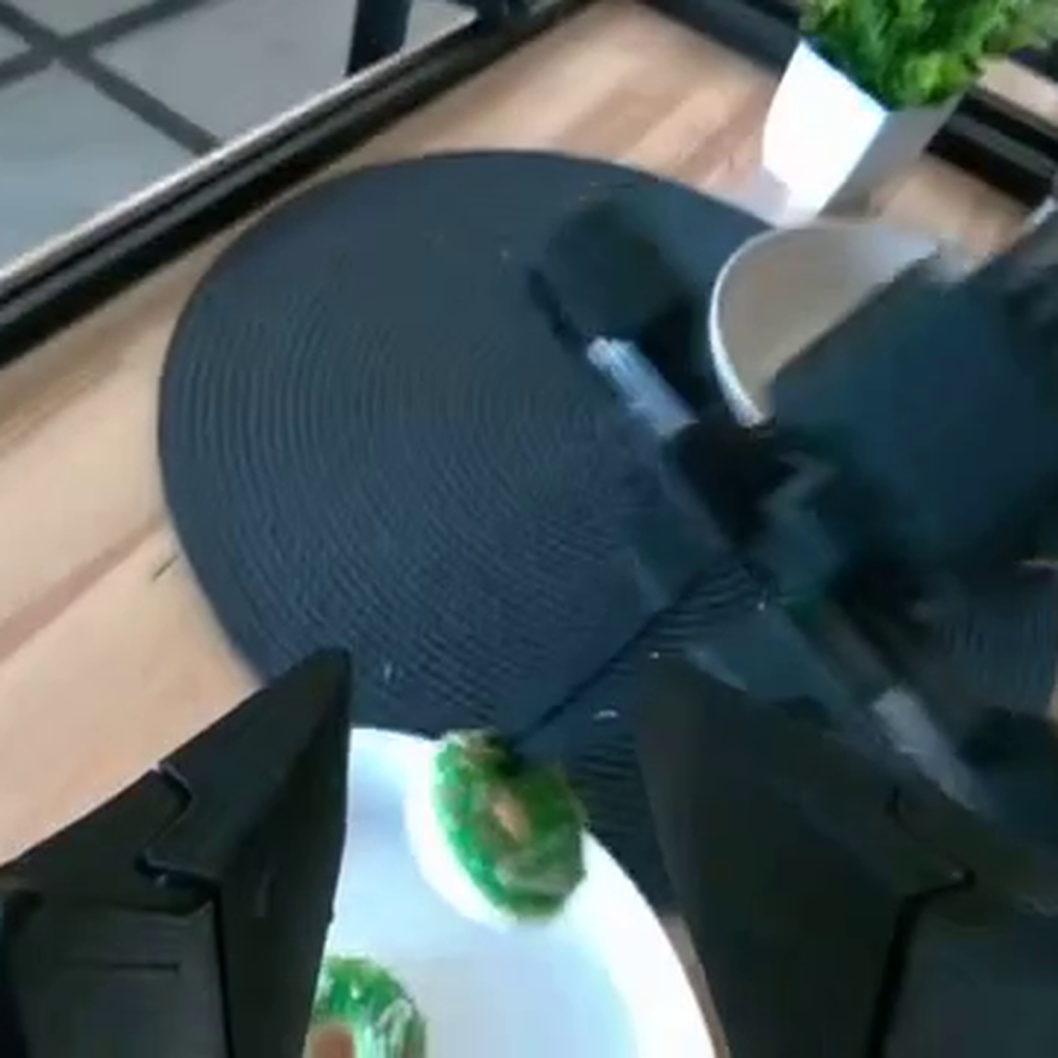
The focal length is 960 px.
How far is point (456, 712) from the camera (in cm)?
31.7
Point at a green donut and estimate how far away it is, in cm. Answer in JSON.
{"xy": [512, 812], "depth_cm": 21.8}
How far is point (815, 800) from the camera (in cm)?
7.2
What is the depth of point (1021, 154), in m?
0.593
